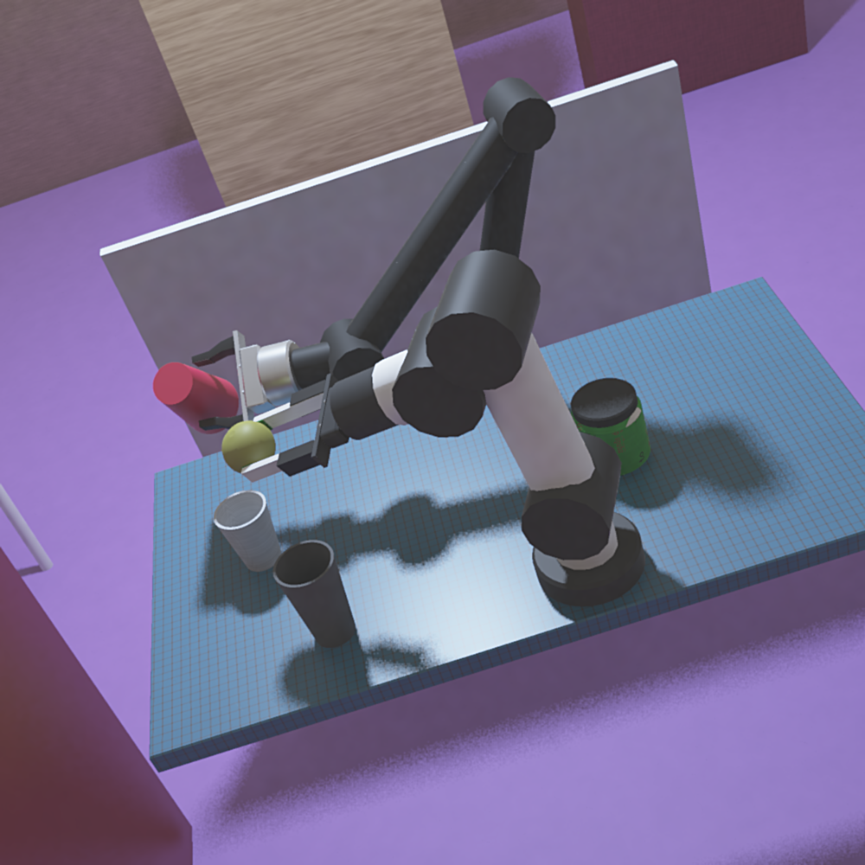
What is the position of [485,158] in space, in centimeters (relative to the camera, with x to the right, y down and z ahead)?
(6.2, -31.9, 145.1)

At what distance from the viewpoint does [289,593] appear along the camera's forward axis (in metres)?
1.35

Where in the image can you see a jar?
(613, 419)

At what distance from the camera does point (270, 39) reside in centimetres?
302.8

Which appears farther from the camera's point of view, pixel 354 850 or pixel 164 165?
pixel 164 165

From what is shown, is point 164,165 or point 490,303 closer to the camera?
point 490,303

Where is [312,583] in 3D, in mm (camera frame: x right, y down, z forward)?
(-128, 161, 1333)

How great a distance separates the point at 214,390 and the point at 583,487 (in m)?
0.51

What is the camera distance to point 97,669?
8.624 feet

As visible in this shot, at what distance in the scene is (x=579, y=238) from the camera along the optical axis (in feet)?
6.60

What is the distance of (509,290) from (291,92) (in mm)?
2119

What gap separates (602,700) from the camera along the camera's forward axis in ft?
7.30

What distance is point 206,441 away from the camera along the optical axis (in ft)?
6.98

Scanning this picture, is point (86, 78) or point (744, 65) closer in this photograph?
point (744, 65)

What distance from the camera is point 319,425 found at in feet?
4.35

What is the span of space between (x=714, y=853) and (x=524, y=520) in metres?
0.93

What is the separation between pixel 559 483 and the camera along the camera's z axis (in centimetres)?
127.4

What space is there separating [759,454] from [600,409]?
19.6cm
